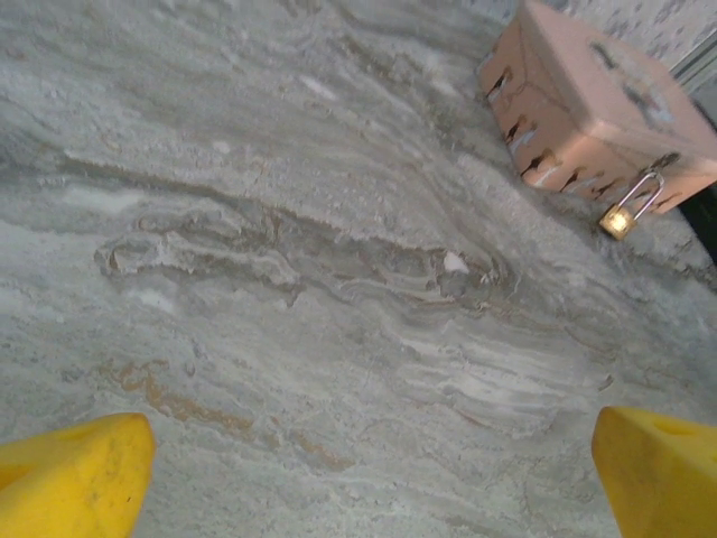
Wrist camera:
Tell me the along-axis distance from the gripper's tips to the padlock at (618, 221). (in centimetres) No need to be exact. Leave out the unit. 34
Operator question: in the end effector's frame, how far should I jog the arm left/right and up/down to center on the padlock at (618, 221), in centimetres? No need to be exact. 25 to the right, then 7 down
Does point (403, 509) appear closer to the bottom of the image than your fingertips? yes
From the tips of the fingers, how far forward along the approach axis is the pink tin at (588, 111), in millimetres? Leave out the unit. 316
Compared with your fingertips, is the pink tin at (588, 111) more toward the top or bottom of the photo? top
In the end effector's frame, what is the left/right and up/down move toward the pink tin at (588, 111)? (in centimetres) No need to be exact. 18 to the right, then 3 up
